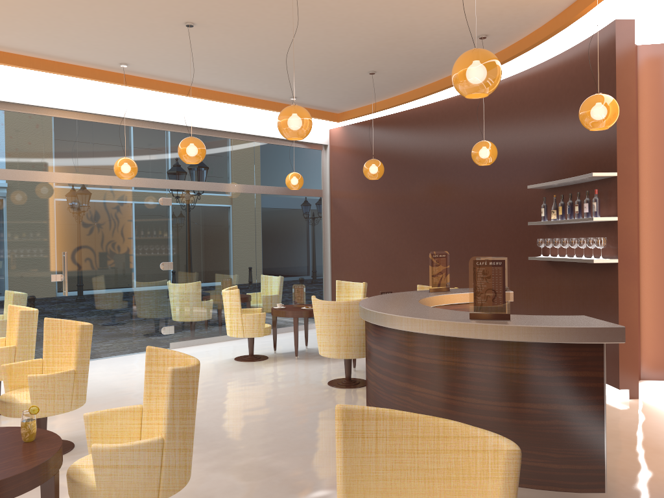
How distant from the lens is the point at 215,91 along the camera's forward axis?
8.90 m

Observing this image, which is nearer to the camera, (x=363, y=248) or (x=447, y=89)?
(x=447, y=89)

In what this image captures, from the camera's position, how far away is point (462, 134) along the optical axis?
8551 millimetres

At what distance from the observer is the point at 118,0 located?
18.3 feet

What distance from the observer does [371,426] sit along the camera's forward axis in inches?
83.6

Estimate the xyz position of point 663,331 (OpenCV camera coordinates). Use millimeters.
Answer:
(3748, 927, 6498)

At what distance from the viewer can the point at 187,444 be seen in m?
2.99

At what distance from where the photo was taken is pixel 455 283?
8723mm

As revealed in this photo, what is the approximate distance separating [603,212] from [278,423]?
12.9 feet

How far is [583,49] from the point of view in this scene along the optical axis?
6.32 meters

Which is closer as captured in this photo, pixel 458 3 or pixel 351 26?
pixel 458 3

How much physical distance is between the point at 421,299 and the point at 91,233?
522cm

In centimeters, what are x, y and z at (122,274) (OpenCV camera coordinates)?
(-308, 38, 847)

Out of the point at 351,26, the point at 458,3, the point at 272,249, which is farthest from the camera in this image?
the point at 272,249

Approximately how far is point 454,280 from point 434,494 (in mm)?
6895

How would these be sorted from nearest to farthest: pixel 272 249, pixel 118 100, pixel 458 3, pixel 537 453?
pixel 537 453 < pixel 458 3 < pixel 118 100 < pixel 272 249

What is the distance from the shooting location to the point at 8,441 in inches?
110

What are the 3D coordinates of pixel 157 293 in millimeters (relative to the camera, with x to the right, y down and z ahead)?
(-2671, 681, 8821)

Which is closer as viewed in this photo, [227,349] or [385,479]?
[385,479]

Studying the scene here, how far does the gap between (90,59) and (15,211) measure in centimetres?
220

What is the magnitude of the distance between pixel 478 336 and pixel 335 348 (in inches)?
113

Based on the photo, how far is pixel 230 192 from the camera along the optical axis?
969cm

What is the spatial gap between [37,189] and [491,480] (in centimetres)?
754
